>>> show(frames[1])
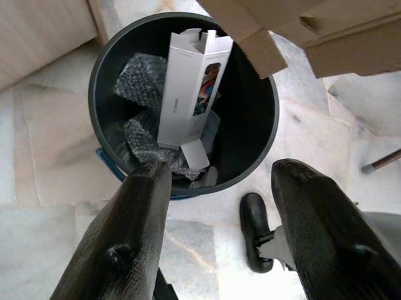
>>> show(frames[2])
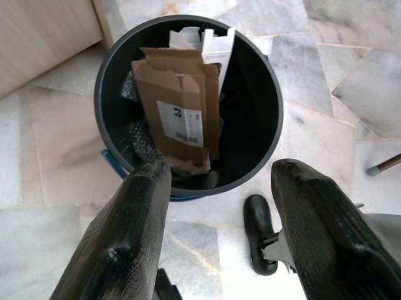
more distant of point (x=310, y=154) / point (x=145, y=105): Point (x=310, y=154).
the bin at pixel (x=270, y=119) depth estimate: 0.423 metres.
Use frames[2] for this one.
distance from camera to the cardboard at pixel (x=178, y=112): 0.456 metres.
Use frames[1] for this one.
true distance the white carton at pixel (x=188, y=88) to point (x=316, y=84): 0.487 metres.
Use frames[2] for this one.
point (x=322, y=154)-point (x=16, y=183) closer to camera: Point (x=16, y=183).
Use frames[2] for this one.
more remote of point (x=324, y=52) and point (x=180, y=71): Point (x=324, y=52).
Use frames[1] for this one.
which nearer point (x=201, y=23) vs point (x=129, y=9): Point (x=201, y=23).
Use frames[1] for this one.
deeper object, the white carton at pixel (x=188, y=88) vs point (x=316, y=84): Point (x=316, y=84).
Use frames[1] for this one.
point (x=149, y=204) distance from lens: 0.067 metres.
